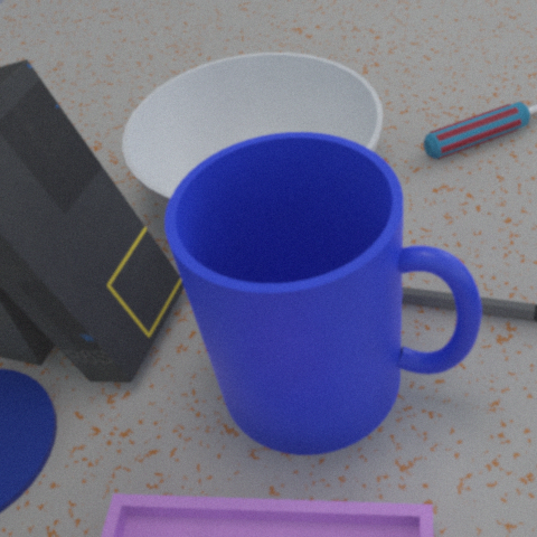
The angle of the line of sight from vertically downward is 44°.
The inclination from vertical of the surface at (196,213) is 1°.
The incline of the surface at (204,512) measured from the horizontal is 86°.
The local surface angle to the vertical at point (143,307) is 17°.
